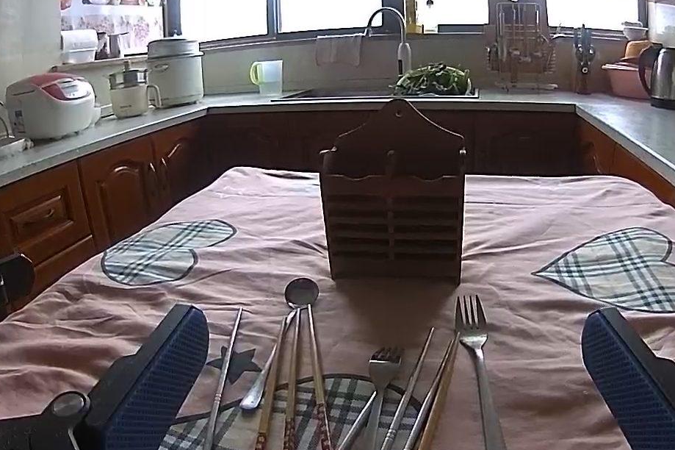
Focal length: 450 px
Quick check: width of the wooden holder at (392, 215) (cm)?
14.5 cm
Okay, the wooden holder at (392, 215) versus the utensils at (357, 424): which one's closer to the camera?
the utensils
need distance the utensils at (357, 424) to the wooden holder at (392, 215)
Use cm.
22.5 cm
